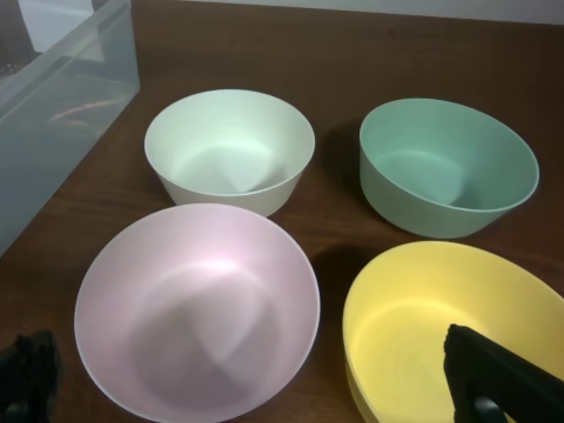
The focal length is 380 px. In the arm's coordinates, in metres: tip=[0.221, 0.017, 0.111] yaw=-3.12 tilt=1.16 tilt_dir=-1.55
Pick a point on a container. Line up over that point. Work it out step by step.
Container: pixel (229, 140)
Going straight down, the gripper lands: below the picture
Error right in the picture ≈ -0.013 m
Error up in the picture ≈ 0.230 m
Picture right, in the arm's axes = (cos(yaw), sin(yaw)) = (cos(-3.12), sin(-3.12)) = (-1.000, -0.022)
Picture up, in the arm's axes = (-sin(yaw), cos(yaw)) = (0.022, -1.000)
Move = error right × picture right + error up × picture up = -0.013 × (-1.000, -0.022) + 0.230 × (0.022, -1.000) = (0.018, -0.230) m
New position = tip + move = (0.221, 0.017) + (0.018, -0.230) = (0.239, -0.213) m
Distance to move = √(0.018² + (-0.230)²) = 0.231 m
Lined up before moving (within 0.02 m)? 0.231 ≥ 0.02, so no
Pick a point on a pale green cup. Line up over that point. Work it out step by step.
Pale green cup: pixel (449, 170)
Going straight down, the gripper lands: below the picture
Error right in the picture ≈ 0.173 m
Error up in the picture ≈ 0.202 m
Picture right, in the arm's axes = (cos(yaw), sin(yaw)) = (cos(-3.12), sin(-3.12)) = (-1.000, -0.022)
Picture up, in the arm's axes = (-sin(yaw), cos(yaw)) = (0.022, -1.000)
Move = error right × picture right + error up × picture up = 0.173 × (-1.000, -0.022) + 0.202 × (0.022, -1.000) = (-0.169, -0.206) m
New position = tip + move = (0.221, 0.017) + (-0.169, -0.206) = (0.052, -0.189) m
Distance to move = √((-0.169)² + (-0.206)²) = 0.266 m
Lined up before moving (within 0.02 m)? 0.266 ≥ 0.02, so no
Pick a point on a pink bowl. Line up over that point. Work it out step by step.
Pink bowl: pixel (197, 309)
Going straight down, the gripper lands: below the picture
Error right in the picture ≈ -0.027 m
Error up in the picture ≈ 0.075 m
Picture right, in the arm's axes = (cos(yaw), sin(yaw)) = (cos(-3.12), sin(-3.12)) = (-1.000, -0.022)
Picture up, in the arm's axes = (-sin(yaw), cos(yaw)) = (0.022, -1.000)
Move = error right × picture right + error up × picture up = -0.027 × (-1.000, -0.022) + 0.075 × (0.022, -1.000) = (0.029, -0.074) m
New position = tip + move = (0.221, 0.017) + (0.029, -0.074) = (0.250, -0.057) m
Distance to move = √(0.029² + (-0.074)²) = 0.079 m
Lined up before moving (within 0.02 m)? 0.079 ≥ 0.02, so no
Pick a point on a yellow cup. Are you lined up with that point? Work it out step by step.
Yellow cup: pixel (432, 283)
Going straight down, the gripper lands: below the picture
Error right in the picture ≈ 0.115 m
Error up in the picture ≈ 0.085 m
Picture right, in the arm's axes = (cos(yaw), sin(yaw)) = (cos(-3.12), sin(-3.12)) = (-1.000, -0.022)
Picture up, in the arm's axes = (-sin(yaw), cos(yaw)) = (0.022, -1.000)
Move = error right × picture right + error up × picture up = 0.115 × (-1.000, -0.022) + 0.085 × (0.022, -1.000) = (-0.113, -0.088) m
New position = tip + move = (0.221, 0.017) + (-0.113, -0.088) = (0.108, -0.071) m
Distance to move = √((-0.113)² + (-0.088)²) = 0.143 m
Lined up (within 0.02 m)? 0.143 ≥ 0.02, so no
